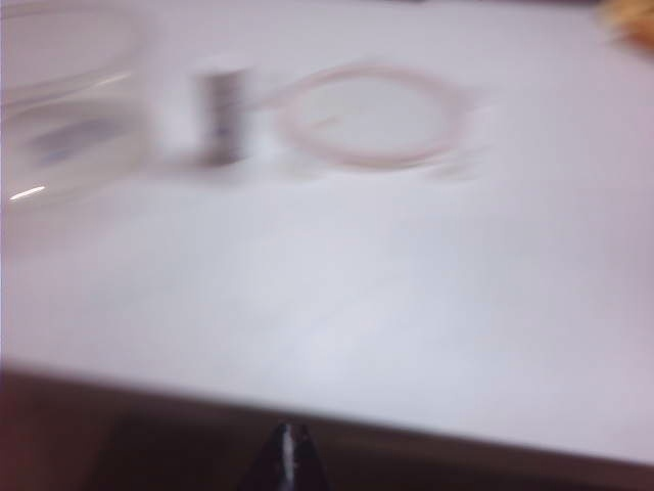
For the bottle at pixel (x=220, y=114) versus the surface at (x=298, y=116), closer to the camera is the bottle at pixel (x=220, y=114).
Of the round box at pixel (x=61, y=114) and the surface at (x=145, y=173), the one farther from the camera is the round box at pixel (x=61, y=114).
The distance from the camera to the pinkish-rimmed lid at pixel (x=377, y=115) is 38.4 centimeters.
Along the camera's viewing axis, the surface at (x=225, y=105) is 30.2 centimeters out.
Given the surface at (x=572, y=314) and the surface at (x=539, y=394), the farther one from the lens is the surface at (x=572, y=314).
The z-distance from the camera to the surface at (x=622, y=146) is 35.8 centimeters.
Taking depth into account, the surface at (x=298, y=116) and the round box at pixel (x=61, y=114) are 18.9 centimeters apart.
